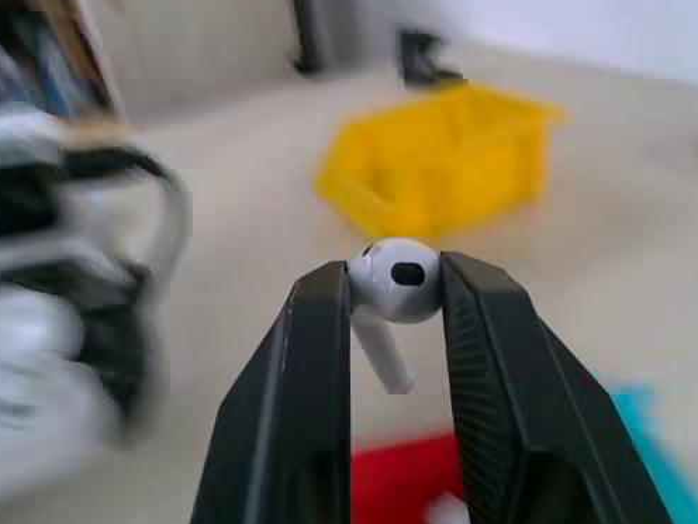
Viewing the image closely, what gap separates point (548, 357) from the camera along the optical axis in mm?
67

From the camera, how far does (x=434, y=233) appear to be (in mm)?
432

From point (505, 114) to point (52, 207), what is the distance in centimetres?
37.6

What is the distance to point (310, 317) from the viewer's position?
0.074m

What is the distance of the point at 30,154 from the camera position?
19.0 centimetres

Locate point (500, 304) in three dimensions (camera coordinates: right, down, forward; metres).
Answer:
(0.020, 0.006, 0.074)

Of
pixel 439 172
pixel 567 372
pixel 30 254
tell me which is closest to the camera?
pixel 567 372

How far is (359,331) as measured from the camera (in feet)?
0.369

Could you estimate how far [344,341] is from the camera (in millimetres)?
71

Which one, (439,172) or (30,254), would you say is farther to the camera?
(439,172)

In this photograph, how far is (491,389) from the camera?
66 millimetres

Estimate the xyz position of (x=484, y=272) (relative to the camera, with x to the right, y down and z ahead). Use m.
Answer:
(0.021, 0.002, 0.087)

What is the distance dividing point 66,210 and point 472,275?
17.0 cm

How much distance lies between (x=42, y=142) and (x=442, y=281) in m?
0.164

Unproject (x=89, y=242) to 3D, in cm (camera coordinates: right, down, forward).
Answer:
(-9.8, -0.7, 21.2)

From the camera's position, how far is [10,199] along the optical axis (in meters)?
0.190

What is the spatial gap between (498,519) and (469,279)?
0.032m

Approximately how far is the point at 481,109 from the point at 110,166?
36.1 centimetres

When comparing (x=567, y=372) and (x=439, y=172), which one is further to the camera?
(x=439, y=172)

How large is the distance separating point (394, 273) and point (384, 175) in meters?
0.405

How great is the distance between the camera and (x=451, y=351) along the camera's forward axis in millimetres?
84

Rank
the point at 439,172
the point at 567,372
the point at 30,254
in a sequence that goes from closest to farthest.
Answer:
the point at 567,372 → the point at 30,254 → the point at 439,172
